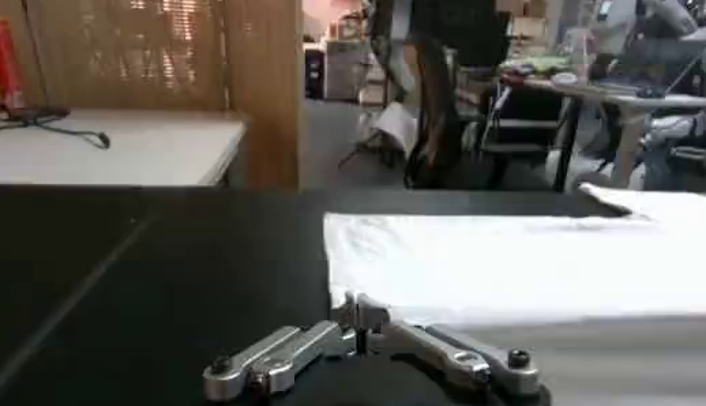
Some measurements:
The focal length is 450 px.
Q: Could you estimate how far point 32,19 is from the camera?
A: 1184 mm
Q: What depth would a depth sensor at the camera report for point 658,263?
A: 437 mm
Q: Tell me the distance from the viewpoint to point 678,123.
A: 2054 mm
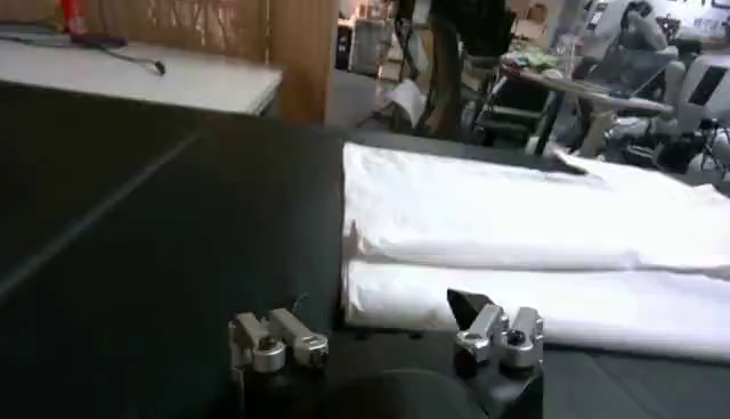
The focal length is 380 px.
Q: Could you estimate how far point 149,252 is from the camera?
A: 277 mm
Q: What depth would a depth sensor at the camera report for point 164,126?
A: 506 mm
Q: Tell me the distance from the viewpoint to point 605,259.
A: 334 mm
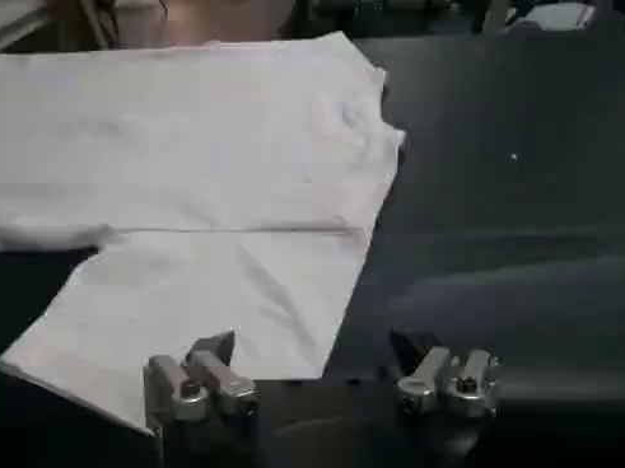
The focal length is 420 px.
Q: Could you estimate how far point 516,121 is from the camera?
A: 473 mm
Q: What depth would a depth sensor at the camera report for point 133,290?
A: 282 mm
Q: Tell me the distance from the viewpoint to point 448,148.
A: 433 mm
